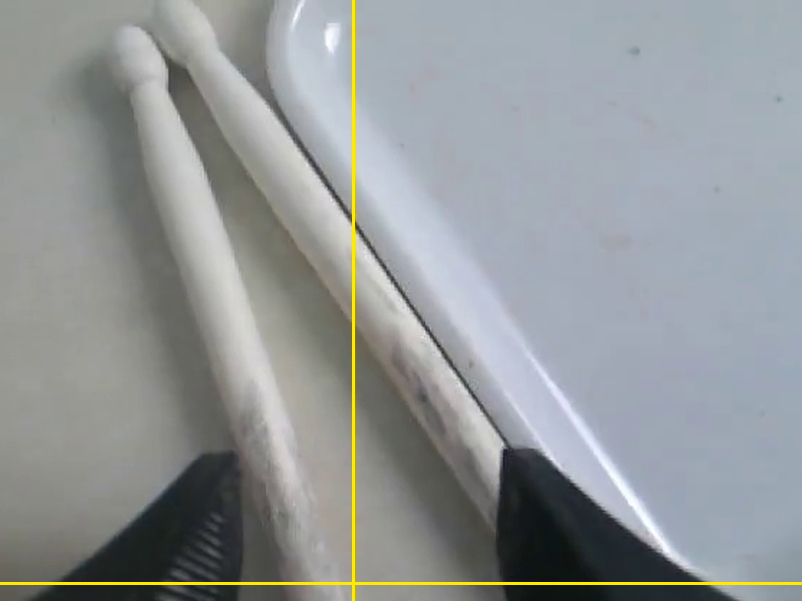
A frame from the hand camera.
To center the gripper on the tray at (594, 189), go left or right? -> right
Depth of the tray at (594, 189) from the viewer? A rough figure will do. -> 7 inches
